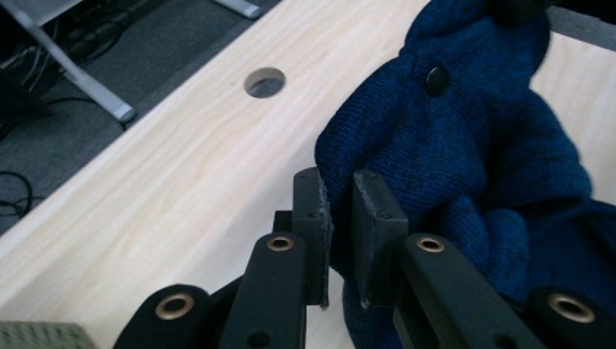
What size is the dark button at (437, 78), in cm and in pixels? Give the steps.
True size ≈ 1.2 cm
Edges: (437, 67), (437, 96)
Size in pixels = 96 - 67 = 29 px
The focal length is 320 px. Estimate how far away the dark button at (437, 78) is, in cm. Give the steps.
Distance from the camera = focal length * true size / size in pixels = 320 * 1.2 / 29 = 13.2 cm
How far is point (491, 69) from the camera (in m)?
0.144
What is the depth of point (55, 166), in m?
1.389
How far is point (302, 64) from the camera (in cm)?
38.4
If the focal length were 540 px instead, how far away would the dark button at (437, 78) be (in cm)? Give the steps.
Distance from the camera = focal length * true size / size in pixels = 540 * 1.2 / 29 = 22.3 cm
